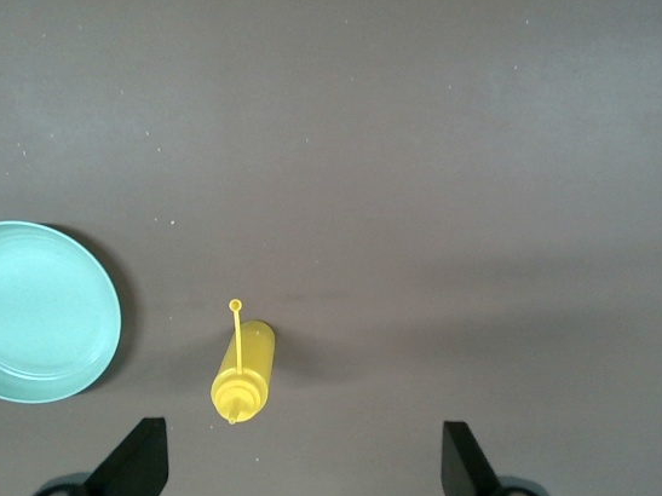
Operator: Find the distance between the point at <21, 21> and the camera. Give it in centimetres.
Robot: 47.1
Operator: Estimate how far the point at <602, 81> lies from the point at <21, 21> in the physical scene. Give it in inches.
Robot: 23.5
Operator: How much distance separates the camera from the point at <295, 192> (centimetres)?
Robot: 50.4
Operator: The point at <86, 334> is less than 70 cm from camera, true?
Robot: yes
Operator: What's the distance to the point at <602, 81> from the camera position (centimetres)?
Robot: 49.4
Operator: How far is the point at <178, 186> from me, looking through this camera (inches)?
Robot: 19.7
